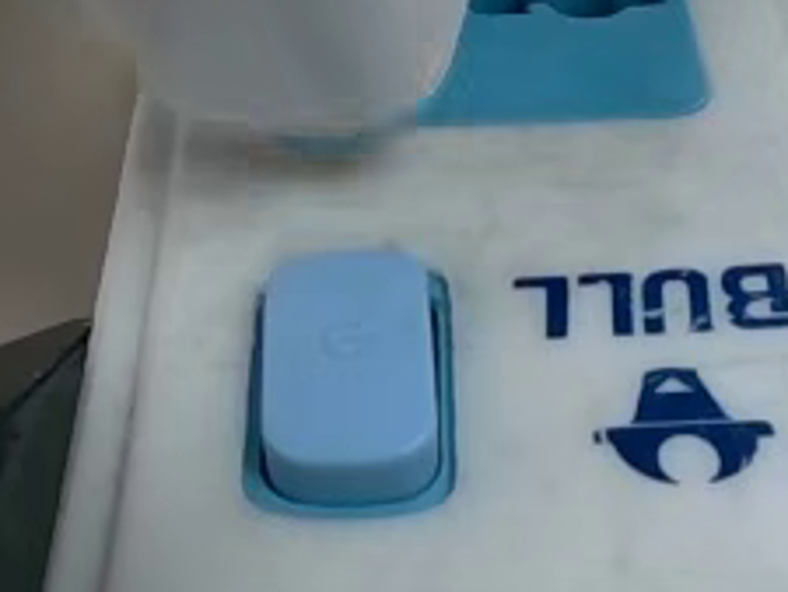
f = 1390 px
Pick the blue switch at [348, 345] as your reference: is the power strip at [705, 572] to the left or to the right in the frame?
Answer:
right
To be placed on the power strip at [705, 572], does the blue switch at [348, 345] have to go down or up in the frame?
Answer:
down
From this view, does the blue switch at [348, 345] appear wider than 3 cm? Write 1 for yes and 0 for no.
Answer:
0
